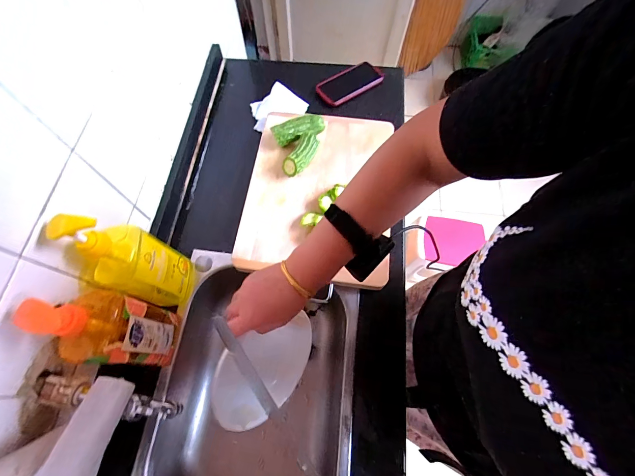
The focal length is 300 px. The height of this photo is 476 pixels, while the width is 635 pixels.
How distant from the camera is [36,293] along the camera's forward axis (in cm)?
36.3

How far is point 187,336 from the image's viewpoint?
0.667 meters

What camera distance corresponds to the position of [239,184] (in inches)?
29.16

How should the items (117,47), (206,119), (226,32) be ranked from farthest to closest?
(226,32), (206,119), (117,47)

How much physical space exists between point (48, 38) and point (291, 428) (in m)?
0.836

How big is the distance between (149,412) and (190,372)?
335mm

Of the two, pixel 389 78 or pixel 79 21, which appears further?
pixel 389 78

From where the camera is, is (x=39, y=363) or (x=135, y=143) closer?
(x=39, y=363)

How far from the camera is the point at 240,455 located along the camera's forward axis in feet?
1.914

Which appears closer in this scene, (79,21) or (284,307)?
(284,307)

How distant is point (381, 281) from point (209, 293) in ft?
1.306

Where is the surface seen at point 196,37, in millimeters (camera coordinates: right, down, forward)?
(-448, -738, 1105)

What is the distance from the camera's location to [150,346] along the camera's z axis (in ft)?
1.517

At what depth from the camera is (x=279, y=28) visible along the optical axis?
6.883ft

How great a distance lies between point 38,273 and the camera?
1.193 ft

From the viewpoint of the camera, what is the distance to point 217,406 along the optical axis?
0.451 m

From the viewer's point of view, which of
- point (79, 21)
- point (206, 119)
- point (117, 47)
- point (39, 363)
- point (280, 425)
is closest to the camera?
point (39, 363)

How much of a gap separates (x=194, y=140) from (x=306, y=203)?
345 mm

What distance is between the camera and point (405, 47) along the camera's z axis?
2.104 metres

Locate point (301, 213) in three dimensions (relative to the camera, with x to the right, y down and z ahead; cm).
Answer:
(-3.5, -4.9, 62.4)

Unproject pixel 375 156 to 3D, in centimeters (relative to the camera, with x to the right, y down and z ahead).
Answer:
(6.7, -9.6, 36.5)

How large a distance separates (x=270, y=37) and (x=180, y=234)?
2.070 m

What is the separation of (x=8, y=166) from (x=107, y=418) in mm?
469
